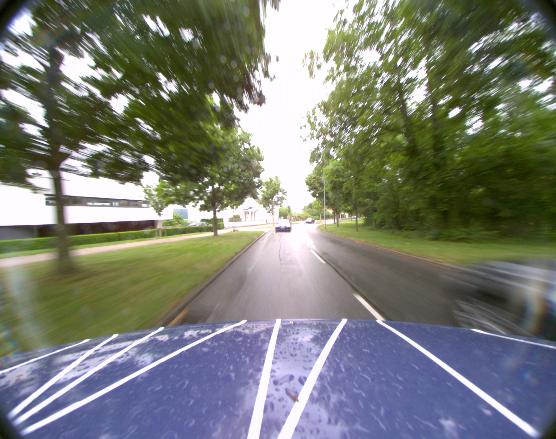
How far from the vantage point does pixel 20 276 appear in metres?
5.29

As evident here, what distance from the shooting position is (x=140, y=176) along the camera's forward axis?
228 inches

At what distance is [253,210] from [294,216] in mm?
18132

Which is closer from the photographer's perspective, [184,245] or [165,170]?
[165,170]

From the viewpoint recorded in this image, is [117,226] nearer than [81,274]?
No

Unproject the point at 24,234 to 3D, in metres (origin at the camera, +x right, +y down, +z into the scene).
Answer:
(-23.39, 1.19, 17.93)

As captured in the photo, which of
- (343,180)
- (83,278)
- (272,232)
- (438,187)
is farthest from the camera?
(272,232)

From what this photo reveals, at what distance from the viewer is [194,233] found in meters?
25.2

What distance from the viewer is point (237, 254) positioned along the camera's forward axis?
830cm

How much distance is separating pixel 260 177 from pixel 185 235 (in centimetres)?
1209

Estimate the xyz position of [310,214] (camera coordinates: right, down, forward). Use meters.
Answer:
(11.73, -2.68, 73.36)

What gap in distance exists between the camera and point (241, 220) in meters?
43.0

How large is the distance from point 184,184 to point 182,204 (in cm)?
875

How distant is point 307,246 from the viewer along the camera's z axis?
1164cm

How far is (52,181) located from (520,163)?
17528mm

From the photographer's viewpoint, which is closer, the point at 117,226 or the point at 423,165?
the point at 423,165

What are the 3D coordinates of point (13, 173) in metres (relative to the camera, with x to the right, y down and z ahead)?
(-6.30, -1.15, 4.62)

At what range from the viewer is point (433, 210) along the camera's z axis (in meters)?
10.8

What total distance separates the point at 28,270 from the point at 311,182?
27219 mm

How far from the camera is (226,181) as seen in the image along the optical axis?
1247 centimetres

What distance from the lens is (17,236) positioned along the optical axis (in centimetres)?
1746

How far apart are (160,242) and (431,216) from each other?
17893 millimetres

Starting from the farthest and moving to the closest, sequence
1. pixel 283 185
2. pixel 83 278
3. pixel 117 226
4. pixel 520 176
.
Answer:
pixel 283 185
pixel 117 226
pixel 520 176
pixel 83 278
